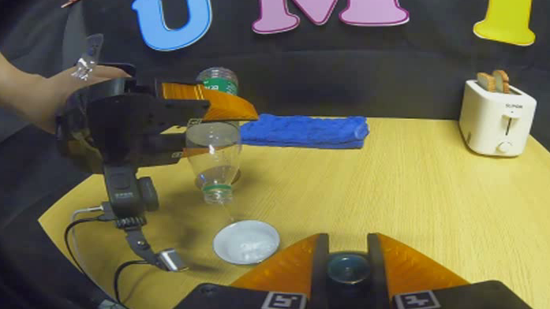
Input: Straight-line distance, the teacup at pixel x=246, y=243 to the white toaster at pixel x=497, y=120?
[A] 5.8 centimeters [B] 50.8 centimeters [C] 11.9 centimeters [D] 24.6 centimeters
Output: [B]
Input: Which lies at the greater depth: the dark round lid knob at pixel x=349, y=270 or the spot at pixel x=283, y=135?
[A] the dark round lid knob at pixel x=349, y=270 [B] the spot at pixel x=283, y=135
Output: [B]
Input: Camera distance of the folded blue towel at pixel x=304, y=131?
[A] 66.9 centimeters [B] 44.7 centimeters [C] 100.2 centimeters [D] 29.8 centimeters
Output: [A]
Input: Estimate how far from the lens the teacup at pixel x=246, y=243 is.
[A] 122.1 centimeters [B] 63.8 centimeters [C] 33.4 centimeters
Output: [C]
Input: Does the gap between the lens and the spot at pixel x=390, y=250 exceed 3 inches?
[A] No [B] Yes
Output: [B]
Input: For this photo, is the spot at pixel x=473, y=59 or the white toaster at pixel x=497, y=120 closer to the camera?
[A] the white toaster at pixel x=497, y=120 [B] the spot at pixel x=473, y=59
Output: [A]
